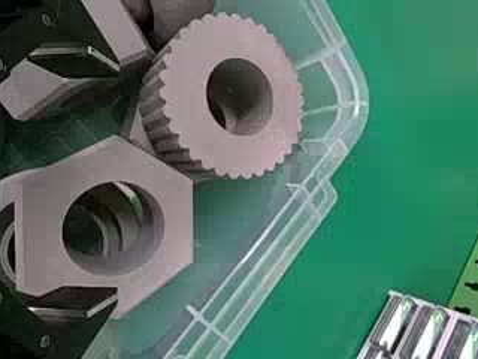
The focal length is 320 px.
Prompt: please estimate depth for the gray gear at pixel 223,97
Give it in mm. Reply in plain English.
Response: Approximately 253 mm.

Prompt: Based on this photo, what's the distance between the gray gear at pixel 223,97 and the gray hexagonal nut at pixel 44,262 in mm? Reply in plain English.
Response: Approximately 162 mm.

